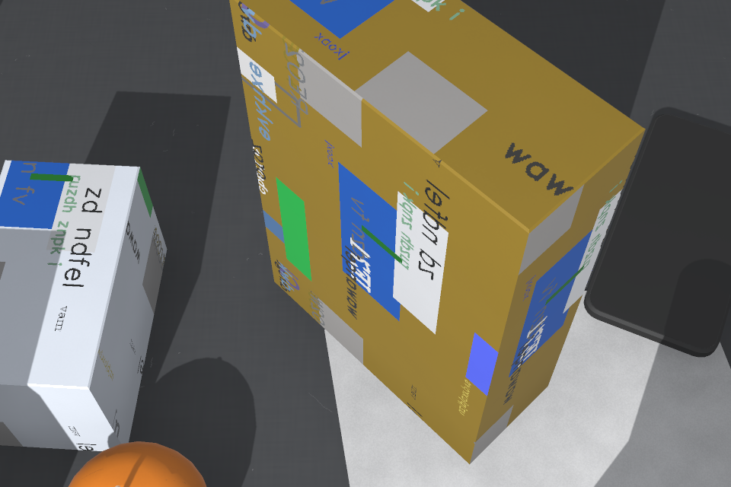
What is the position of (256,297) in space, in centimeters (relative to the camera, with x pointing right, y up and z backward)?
(-5.9, -2.9, -54.1)

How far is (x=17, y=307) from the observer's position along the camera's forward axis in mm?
447

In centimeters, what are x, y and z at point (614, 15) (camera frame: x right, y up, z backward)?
(16.5, 15.1, -65.3)

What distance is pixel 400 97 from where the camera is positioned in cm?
33.7

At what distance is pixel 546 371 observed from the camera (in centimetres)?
47.9

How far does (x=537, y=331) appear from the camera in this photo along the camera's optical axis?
1.335ft

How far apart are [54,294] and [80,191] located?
0.188ft

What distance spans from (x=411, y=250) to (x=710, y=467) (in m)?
0.214

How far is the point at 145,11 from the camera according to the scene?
25.83 inches

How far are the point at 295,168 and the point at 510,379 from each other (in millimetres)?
130

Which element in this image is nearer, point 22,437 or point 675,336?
point 22,437

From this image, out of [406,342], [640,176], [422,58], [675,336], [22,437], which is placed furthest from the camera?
[640,176]

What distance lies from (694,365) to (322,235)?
0.706 ft

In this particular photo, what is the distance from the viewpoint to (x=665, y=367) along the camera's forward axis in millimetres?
516

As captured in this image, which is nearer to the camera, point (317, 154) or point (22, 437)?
point (317, 154)

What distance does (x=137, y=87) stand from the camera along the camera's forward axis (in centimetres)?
62.1

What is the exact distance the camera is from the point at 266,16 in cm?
35.7
